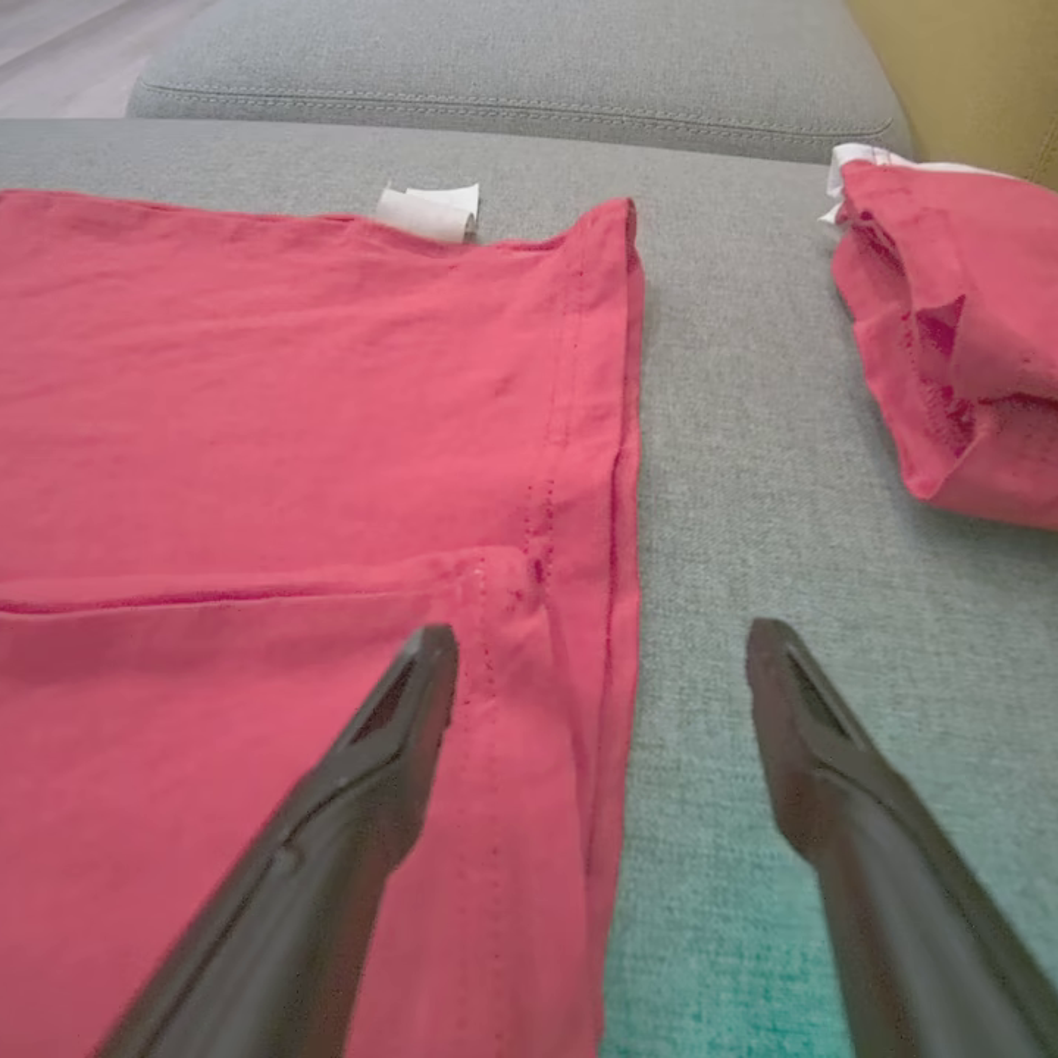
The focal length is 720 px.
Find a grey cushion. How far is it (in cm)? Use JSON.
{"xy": [697, 75], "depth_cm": 45.1}
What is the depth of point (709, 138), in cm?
44.7
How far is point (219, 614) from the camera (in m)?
0.131
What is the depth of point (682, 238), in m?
0.237
